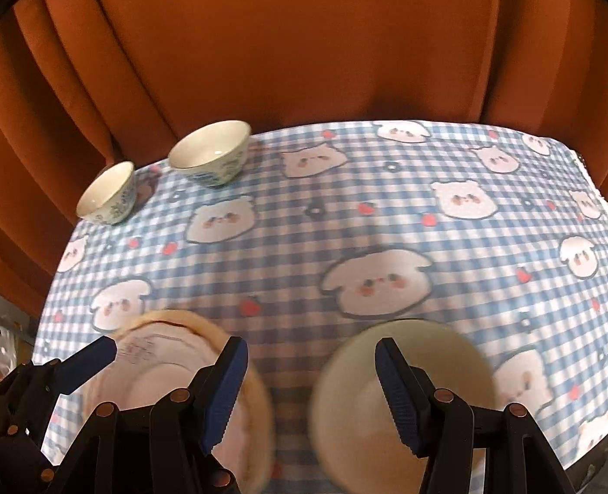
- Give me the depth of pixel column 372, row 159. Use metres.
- 0.388 metres
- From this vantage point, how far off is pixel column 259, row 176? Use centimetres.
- 39.2 centimetres
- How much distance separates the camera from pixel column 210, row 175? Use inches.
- 13.1 inches
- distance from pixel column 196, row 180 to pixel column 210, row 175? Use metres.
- 0.022 metres
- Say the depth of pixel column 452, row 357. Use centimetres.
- 14.8 centimetres
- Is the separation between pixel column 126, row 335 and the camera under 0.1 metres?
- no
